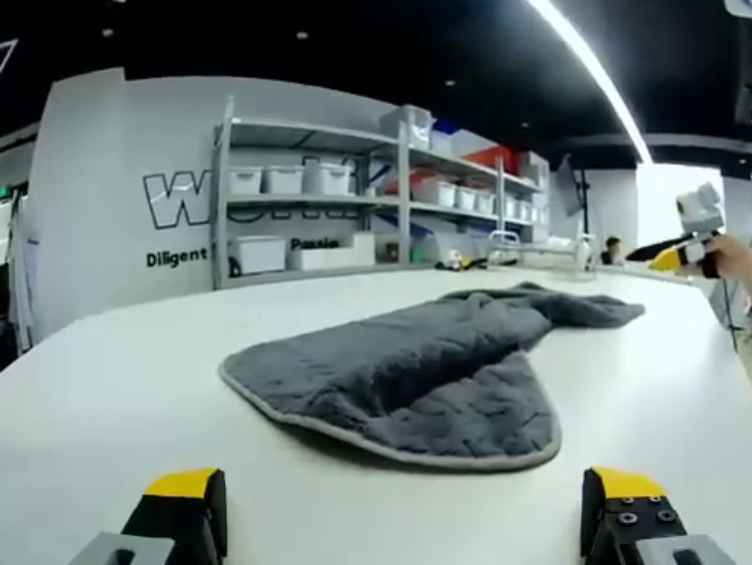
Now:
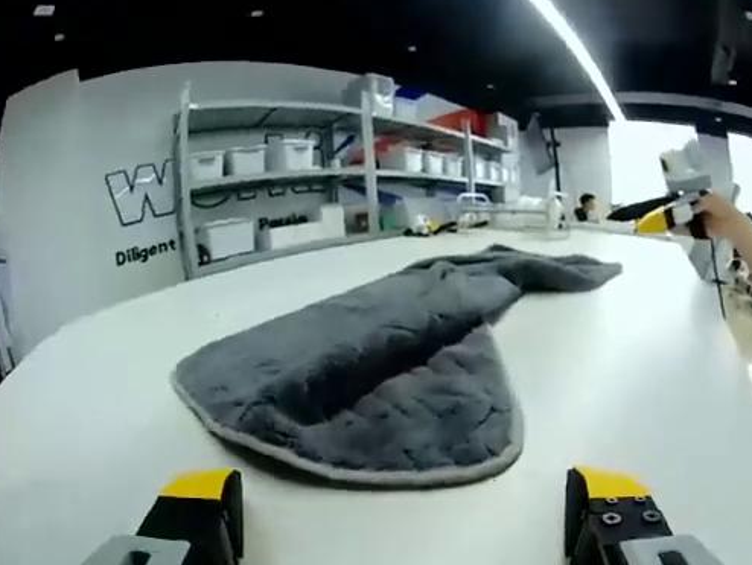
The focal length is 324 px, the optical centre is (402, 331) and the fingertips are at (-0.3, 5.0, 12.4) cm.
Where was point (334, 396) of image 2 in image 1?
[395, 394]
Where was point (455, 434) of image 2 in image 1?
[505, 430]
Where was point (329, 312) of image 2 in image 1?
[373, 329]
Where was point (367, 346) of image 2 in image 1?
[425, 354]
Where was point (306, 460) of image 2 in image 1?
[374, 443]
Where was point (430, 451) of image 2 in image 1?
[483, 442]
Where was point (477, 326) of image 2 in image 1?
[514, 351]
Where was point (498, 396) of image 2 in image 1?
[539, 403]
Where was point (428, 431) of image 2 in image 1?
[481, 427]
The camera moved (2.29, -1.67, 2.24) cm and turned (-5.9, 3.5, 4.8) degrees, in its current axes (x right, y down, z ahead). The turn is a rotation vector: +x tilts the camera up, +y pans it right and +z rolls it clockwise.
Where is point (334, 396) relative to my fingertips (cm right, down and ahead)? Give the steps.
Match in image 1: (395, 394)
Lens distortion: small
With the camera's turn undone = (395, 394) rotated by (5.9, -3.5, -4.8) degrees = (379, 361)
Shift in x = 379 − 334 = 45 px
Pixels from centre = 379 − 402 = -23 px
Depth = (focal length × move right − pixels from centre × move ahead) ÷ shift = (324 × 2.29 − (-23) × 2.24) ÷ 45 = (741.96 − (-51.52)) ÷ 45 = 793.48 ÷ 45 = 17.6 cm
Right of the camera = (x − centre x) × depth ÷ focal length = (334 − 402) × 17.6 ÷ 324 = -3.7 cm
Down from the camera = (y − centre y) × depth ÷ focal length = (396 − 331) × 17.6 ÷ 324 = 3.5 cm
From the fingertips = (right, down, depth) − fingertips = (-3.7, 3.5, 17.6) − (-0.3, 5.0, 12.4) = (-3.4, -1.5, 5.2) cm
Between the fingers? no
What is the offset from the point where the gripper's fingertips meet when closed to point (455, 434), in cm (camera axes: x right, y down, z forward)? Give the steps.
Match in image 1: (505, 430)
Lens distortion: small
With the camera's turn undone = (505, 430) rotated by (5.9, -3.5, -4.8) degrees = (488, 385)
Shift in y = 385 − 434 = -49 px
Pixels from centre = 385 − 331 = 54 px
Depth = (focal length × move down − pixels from centre × move ahead) ÷ shift = (324 × (-1.67) − 54 × 2.24) ÷ (-49) = (-541.08 − 120.96) ÷ (-49) = -662.04 ÷ (-49) = 13.5 cm
Right of the camera ≈ 2.3 cm
Down from the camera ≈ 4.5 cm
From the fingertips = (right, down, depth) − fingertips = (2.3, 4.5, 13.5) − (-0.3, 5.0, 12.4) = (2.6, -0.5, 1.1) cm
Between the fingers? maybe
